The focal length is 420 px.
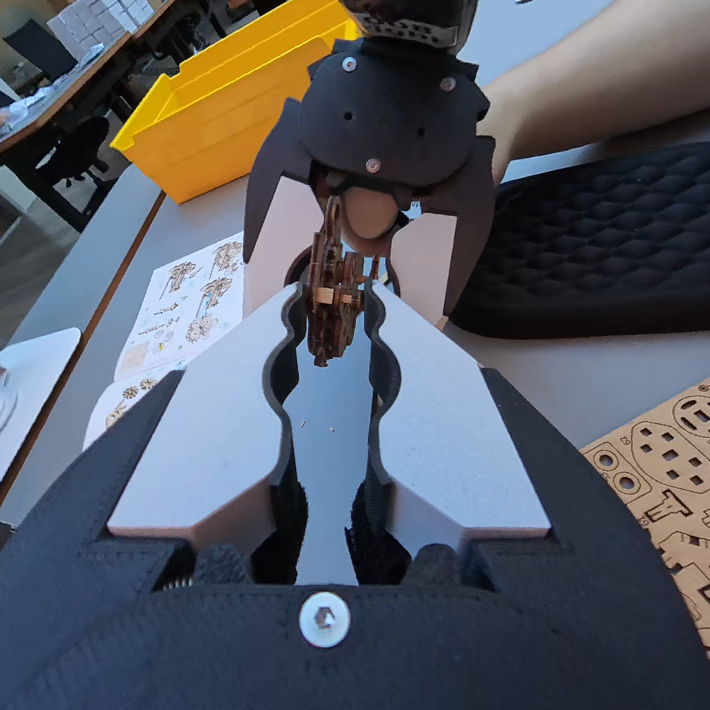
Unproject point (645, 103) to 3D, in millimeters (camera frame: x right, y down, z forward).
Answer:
(176, -155, 255)

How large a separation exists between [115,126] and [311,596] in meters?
4.986

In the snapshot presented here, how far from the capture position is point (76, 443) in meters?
0.356

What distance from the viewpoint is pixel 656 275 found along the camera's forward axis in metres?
0.212

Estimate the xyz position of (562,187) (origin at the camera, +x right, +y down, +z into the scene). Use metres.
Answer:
(0.132, -0.109, 0.269)

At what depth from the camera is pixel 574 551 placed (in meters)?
0.064

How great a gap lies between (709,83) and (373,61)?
0.730 feet

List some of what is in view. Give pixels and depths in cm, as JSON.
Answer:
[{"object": "yellow bin", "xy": [226, 109], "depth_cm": 43.7}, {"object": "black cushion", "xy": [652, 240], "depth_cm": 22.5}, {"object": "instruction booklet", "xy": [188, 311], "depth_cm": 39.3}, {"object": "grey table", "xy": [543, 366], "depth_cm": 23.0}]

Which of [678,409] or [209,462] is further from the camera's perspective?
[678,409]

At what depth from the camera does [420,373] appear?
0.094 m

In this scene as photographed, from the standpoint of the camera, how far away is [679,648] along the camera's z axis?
0.055 meters

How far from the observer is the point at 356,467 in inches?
9.52

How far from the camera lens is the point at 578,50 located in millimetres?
245

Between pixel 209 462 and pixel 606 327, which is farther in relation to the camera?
pixel 606 327

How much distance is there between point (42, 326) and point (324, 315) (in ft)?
1.730

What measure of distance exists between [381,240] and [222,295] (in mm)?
229

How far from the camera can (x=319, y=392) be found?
28.2cm

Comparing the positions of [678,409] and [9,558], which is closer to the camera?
[9,558]
